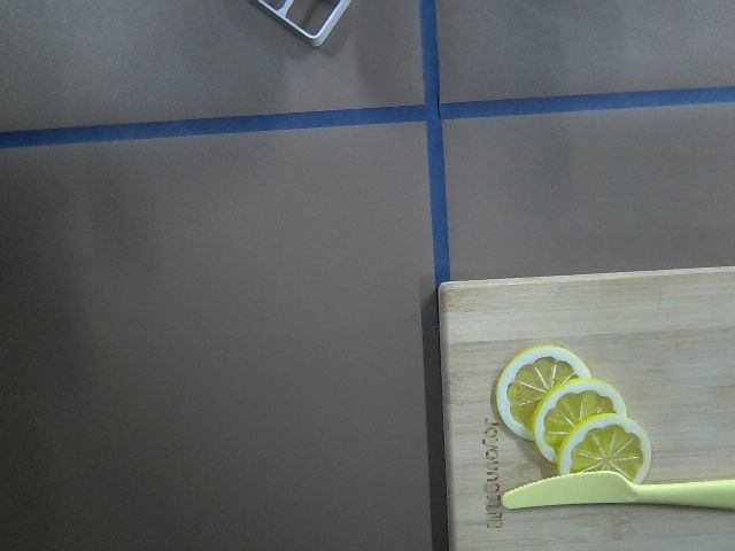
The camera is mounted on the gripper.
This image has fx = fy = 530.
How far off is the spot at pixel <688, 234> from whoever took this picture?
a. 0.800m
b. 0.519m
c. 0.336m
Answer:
c
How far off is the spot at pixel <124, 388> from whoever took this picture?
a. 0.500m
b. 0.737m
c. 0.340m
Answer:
c
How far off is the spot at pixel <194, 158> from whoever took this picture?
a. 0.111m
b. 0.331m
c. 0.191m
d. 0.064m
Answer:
b
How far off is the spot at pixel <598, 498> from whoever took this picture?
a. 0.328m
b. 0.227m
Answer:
a
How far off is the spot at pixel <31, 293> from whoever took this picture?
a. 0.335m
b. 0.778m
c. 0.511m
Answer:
a
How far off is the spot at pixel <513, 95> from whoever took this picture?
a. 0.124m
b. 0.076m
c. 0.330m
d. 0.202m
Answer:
c
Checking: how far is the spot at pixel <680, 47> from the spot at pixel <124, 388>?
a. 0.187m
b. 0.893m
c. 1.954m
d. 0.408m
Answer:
d
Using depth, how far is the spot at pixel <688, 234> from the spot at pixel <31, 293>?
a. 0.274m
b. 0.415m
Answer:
b
